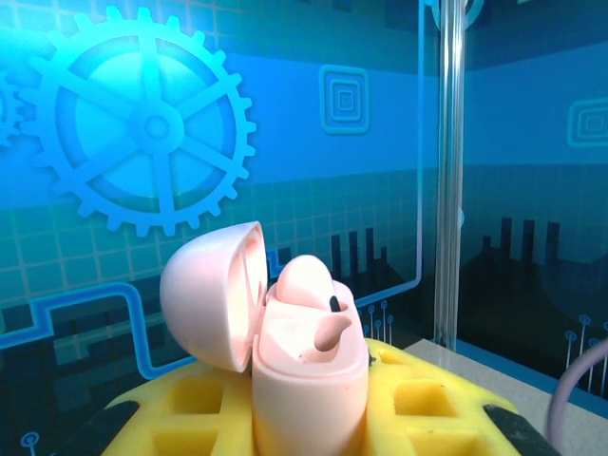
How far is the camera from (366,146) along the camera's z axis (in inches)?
27.40

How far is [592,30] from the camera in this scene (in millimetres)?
586

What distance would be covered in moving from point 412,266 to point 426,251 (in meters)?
0.052

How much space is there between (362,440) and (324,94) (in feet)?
2.038

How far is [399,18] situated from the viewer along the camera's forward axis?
0.699 meters

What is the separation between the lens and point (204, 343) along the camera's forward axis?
0.221ft

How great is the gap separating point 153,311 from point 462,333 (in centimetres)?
70.1

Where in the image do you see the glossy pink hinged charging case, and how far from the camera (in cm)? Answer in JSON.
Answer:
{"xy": [309, 389], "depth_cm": 6.2}

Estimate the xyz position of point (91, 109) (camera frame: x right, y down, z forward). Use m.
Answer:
(-0.254, -0.141, 0.439)

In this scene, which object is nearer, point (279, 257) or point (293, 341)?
point (293, 341)

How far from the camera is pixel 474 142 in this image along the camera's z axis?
2.541 ft

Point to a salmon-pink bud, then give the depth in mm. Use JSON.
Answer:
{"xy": [306, 283], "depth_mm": 88}

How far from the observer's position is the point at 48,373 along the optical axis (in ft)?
1.460

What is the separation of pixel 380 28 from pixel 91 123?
1.713 ft

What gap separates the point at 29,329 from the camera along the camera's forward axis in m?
0.429

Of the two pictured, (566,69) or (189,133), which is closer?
(189,133)

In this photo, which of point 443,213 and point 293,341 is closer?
point 293,341

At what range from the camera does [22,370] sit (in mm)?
429

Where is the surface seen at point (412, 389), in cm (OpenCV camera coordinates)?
(2.2, 3.3, 7.5)
